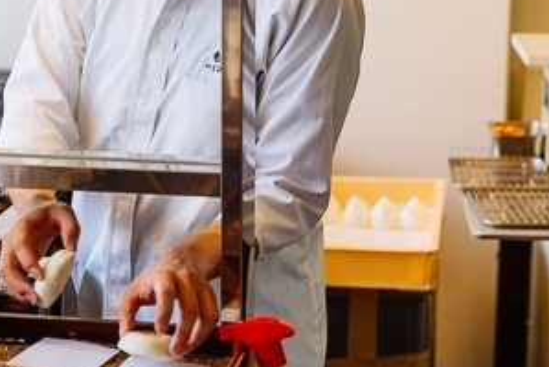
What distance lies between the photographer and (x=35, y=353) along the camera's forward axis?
5.37 feet

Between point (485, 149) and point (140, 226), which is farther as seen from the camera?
point (485, 149)

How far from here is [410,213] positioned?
3211 mm

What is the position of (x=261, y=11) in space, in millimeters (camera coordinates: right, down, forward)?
(-17, -220, 1871)

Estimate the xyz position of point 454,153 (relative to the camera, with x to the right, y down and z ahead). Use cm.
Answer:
(44, -7, 360)

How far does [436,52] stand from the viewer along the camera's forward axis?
3619 millimetres

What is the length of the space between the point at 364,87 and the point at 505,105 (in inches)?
14.0

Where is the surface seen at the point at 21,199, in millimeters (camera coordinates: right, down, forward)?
(-331, 20, 1884)

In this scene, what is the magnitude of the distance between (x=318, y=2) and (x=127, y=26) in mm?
256

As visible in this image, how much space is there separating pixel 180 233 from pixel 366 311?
45.4 inches

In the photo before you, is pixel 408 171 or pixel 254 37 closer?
pixel 254 37

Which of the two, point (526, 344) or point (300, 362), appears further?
point (526, 344)

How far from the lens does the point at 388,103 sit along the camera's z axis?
3.66 metres

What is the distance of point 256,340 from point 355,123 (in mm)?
2108

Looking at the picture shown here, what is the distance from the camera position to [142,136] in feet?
6.12

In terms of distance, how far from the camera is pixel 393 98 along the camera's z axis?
144 inches

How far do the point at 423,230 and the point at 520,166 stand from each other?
333 millimetres

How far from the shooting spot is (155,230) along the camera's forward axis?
1.92 m

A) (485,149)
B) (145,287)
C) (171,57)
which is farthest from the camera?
(485,149)

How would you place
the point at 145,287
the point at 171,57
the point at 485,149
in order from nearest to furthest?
the point at 145,287 → the point at 171,57 → the point at 485,149

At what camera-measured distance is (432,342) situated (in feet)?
10.1

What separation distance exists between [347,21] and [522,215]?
1.05m

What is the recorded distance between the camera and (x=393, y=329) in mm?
3004
